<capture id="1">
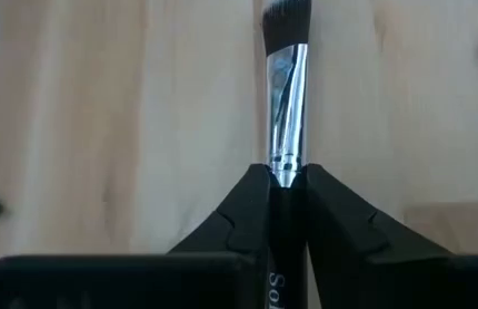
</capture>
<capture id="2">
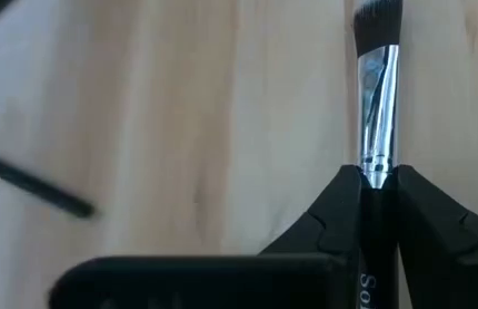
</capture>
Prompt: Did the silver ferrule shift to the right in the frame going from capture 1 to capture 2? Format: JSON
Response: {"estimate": "yes"}

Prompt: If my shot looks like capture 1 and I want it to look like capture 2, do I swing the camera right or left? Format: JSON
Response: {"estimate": "left"}

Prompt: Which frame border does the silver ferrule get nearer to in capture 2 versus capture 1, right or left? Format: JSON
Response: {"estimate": "right"}

